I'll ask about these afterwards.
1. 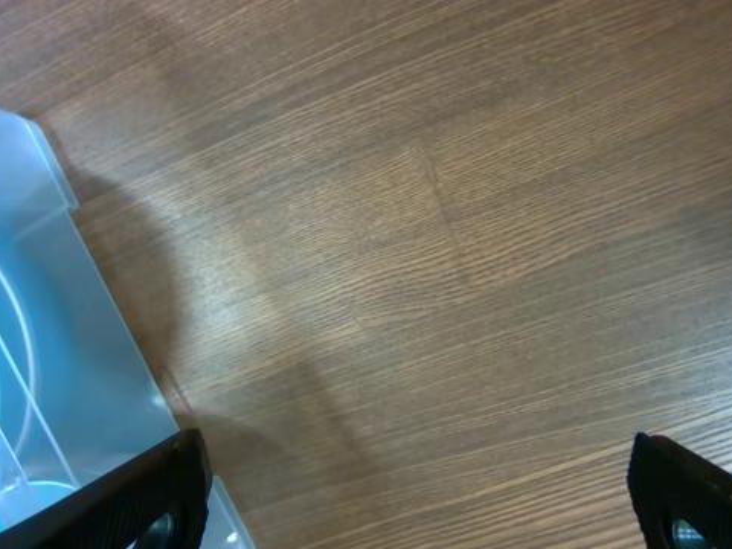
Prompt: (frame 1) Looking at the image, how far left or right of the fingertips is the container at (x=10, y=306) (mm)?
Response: Left: 227mm

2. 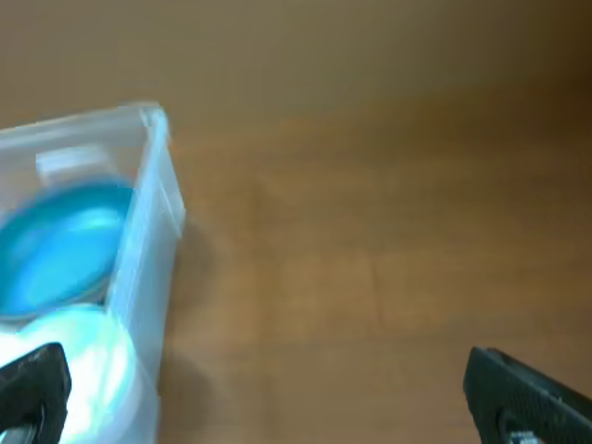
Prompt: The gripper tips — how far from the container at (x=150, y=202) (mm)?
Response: 310mm

